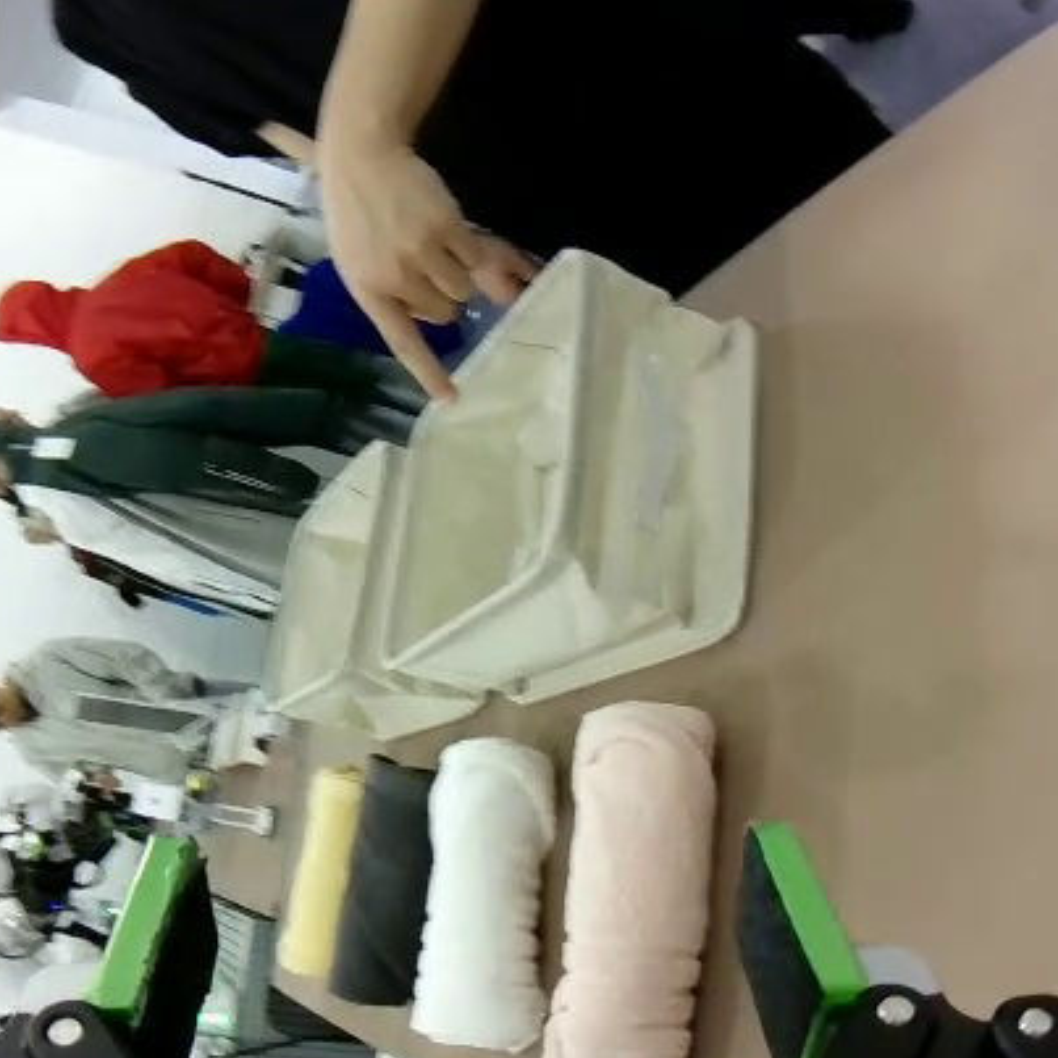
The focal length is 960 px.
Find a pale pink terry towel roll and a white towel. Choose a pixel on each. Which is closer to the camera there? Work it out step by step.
Pale pink terry towel roll: pixel (644, 794), depth ≈ 47.6 cm
White towel: pixel (494, 794), depth ≈ 62.7 cm
Comparison: 47.6 < 62.7
Closer: pale pink terry towel roll
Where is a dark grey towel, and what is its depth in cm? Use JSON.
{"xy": [376, 946], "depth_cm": 76.2}
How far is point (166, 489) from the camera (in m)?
1.818
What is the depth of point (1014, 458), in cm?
38.2
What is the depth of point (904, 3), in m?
1.691
